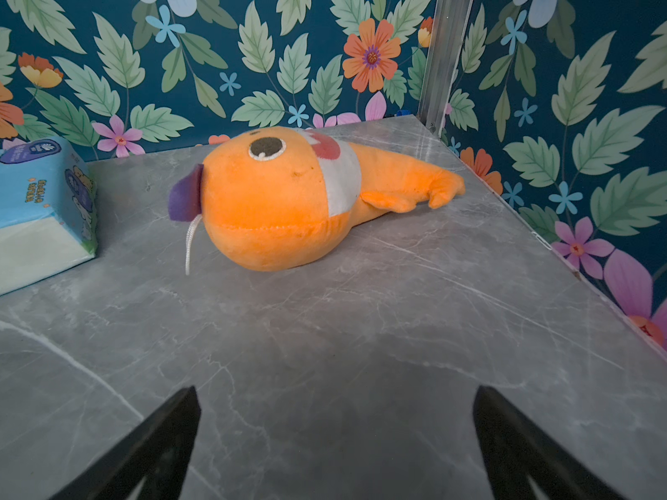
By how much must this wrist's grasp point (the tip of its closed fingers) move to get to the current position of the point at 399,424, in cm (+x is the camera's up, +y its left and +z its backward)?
(-4.7, -3.9, -6.9)

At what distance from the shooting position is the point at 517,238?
0.843 feet

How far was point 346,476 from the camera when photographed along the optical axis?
15.0 cm

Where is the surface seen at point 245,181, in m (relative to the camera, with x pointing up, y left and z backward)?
(0.039, 0.052, -0.166)

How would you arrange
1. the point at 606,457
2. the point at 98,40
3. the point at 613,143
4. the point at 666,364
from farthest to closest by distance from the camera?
the point at 98,40 → the point at 613,143 → the point at 666,364 → the point at 606,457

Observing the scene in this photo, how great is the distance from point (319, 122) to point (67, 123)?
342mm

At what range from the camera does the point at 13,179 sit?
0.756 ft

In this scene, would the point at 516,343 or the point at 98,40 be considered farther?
the point at 98,40

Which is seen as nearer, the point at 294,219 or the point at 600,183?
the point at 294,219

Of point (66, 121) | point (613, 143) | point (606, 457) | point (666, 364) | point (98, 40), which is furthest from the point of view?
point (66, 121)

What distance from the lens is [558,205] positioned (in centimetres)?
30.5

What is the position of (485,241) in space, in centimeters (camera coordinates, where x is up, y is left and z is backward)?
(0.8, -13.9, -25.5)

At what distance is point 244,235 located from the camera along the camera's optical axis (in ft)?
0.56

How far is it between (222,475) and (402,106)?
490 millimetres

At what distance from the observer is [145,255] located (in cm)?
25.6

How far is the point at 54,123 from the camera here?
363mm

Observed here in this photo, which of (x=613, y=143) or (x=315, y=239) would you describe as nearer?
(x=315, y=239)

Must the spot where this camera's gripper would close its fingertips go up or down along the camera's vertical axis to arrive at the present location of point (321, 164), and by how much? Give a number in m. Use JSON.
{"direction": "up", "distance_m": 0.100}

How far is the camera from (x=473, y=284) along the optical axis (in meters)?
0.23

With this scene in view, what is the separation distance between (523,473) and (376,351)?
0.400 feet

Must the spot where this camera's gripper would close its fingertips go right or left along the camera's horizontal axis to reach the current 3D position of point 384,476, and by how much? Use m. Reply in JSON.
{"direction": "right", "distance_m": 0.027}

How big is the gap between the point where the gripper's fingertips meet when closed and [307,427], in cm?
8.5

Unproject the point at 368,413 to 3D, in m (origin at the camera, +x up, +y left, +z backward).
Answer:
(-0.091, -0.021, -0.169)

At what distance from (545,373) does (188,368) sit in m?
0.23

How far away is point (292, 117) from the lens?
1.412 ft

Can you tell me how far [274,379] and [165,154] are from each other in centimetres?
33.6

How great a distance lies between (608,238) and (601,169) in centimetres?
6.1
